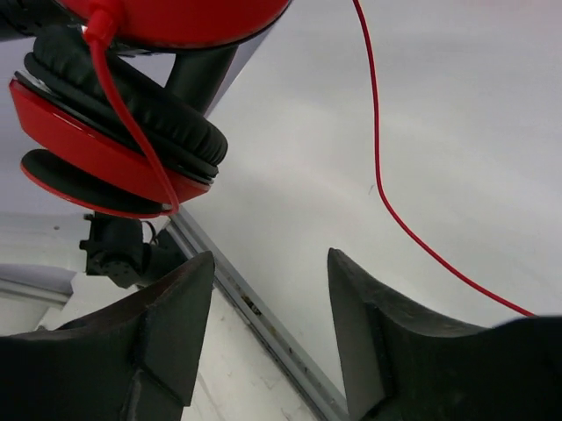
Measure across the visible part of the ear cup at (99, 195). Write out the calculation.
Real size ≈ 5.9 cm
Edges: (22, 159), (146, 217)
Apparent size = √((146 - 22)² + (217 - 159)²) = 137 px
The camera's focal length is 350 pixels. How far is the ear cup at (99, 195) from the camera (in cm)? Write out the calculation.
Distance from the camera = focal length × real size / apparent size = 350 × 5.9 / 137 = 15.1 cm
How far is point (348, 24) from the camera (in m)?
0.553
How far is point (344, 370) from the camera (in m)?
0.114
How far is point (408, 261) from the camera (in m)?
0.339
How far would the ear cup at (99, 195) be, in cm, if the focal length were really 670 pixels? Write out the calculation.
Distance from the camera = focal length × real size / apparent size = 670 × 5.9 / 137 = 28.9 cm
